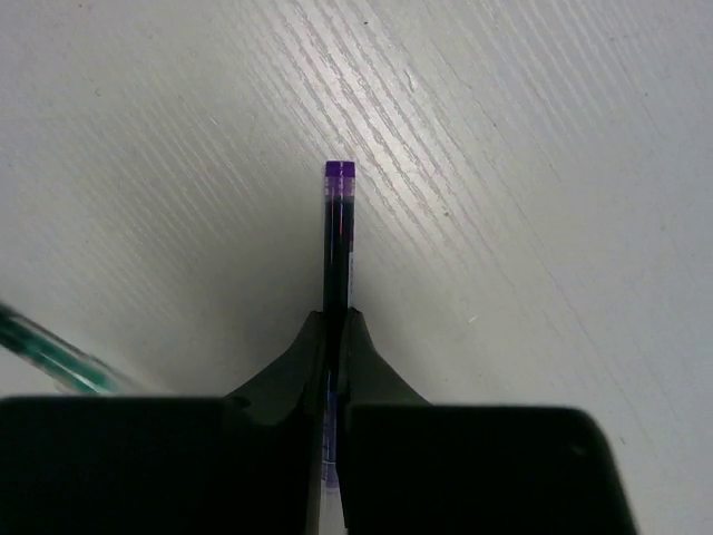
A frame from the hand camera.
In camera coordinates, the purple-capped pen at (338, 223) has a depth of 14.4 cm.
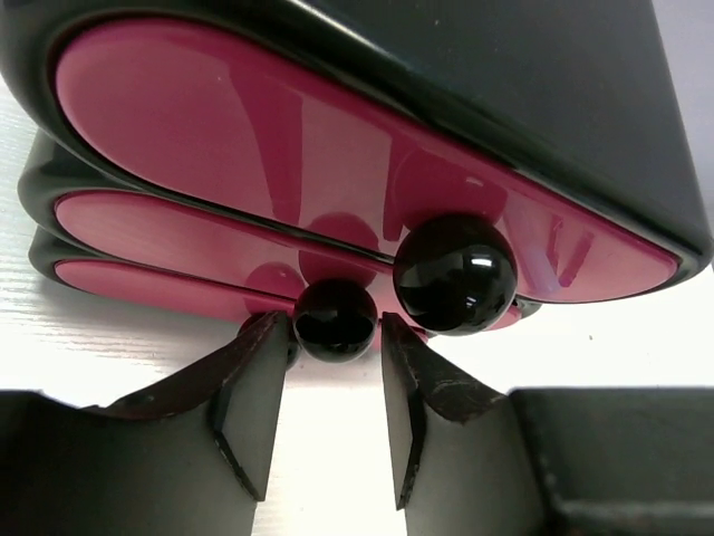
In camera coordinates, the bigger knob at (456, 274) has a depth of 10.2 cm.
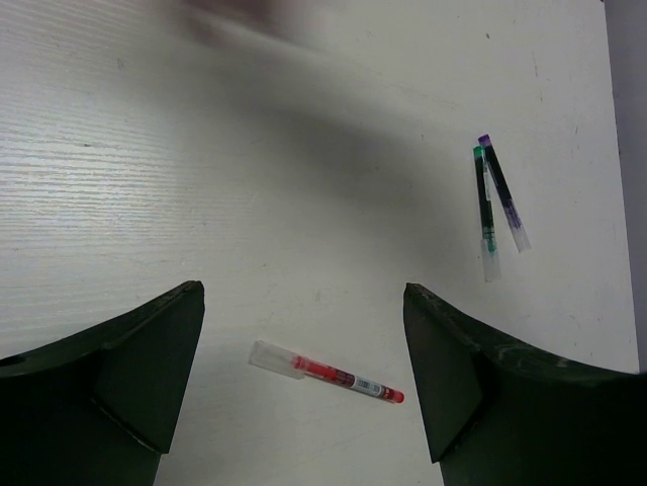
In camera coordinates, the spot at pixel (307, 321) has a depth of 28.3 cm.
